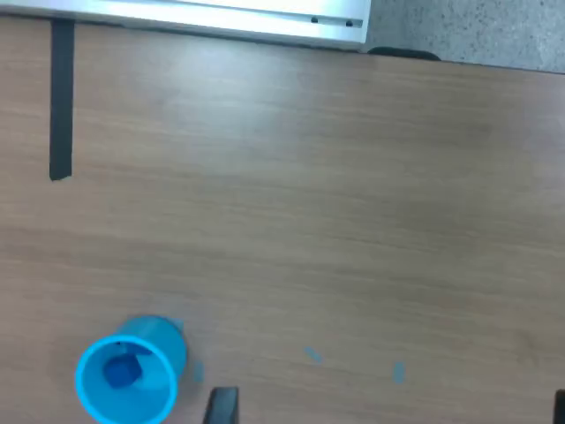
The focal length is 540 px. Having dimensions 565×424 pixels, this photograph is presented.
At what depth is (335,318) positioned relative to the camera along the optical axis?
571 mm

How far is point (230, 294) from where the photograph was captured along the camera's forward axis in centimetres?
57.4

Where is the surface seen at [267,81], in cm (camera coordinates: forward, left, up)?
(52.8, 1.3, 12.9)

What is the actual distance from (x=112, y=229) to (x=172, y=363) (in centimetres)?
15.4

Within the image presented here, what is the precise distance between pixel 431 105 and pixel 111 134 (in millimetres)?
318

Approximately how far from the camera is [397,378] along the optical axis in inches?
22.83

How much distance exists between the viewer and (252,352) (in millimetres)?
586

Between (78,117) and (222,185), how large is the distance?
0.160 metres

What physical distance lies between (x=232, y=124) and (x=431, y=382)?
0.342 meters

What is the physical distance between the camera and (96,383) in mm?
551

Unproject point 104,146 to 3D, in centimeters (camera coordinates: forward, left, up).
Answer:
(55.2, 18.0, 6.9)

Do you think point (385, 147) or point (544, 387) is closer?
point (385, 147)

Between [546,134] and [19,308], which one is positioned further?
[19,308]

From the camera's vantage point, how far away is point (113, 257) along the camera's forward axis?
22.62 inches

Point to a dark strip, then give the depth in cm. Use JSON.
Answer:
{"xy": [61, 99], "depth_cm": 54.6}

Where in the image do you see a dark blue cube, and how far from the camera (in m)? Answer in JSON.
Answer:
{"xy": [122, 372], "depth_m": 0.563}

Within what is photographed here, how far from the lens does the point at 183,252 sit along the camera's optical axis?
56.8 cm

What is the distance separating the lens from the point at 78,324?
59.3cm

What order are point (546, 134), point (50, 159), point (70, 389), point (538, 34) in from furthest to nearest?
point (538, 34) → point (70, 389) → point (50, 159) → point (546, 134)
